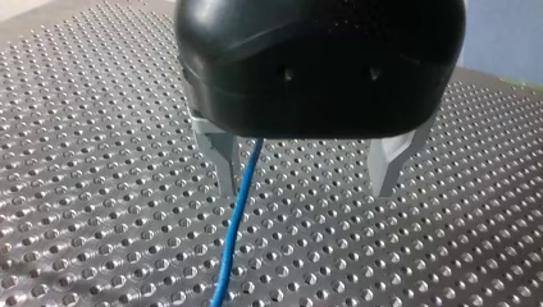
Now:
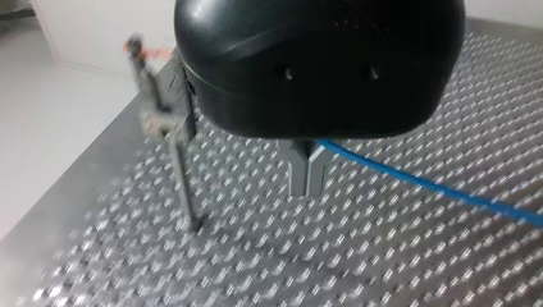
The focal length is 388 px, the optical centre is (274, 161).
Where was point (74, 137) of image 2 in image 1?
out of view
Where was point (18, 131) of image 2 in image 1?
out of view
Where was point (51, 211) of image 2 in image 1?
out of view
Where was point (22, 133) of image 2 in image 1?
out of view
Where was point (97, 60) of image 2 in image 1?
out of view
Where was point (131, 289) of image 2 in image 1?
out of view
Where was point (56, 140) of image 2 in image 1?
out of view
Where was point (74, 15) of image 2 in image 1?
out of view
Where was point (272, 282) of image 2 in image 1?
out of view
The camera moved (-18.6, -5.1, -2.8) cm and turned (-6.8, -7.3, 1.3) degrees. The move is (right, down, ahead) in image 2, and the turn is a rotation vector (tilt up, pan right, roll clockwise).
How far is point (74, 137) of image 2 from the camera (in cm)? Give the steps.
In image 1: out of view, so can't triangulate
Estimated depth ≈ 136.5 cm
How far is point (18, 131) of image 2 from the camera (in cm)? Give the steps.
In image 1: out of view, so can't triangulate
Estimated depth ≈ 137.9 cm
